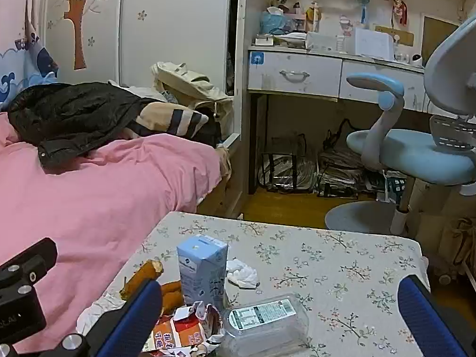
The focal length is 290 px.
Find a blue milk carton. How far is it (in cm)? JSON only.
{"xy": [201, 268], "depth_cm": 29.9}
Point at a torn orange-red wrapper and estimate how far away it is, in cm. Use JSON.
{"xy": [182, 330], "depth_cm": 28.7}
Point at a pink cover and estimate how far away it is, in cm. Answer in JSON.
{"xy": [67, 194], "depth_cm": 50.1}
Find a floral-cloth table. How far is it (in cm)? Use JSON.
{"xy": [350, 260], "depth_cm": 49.6}
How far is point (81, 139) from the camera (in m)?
0.67
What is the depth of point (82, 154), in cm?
64.1
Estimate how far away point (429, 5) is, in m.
1.33
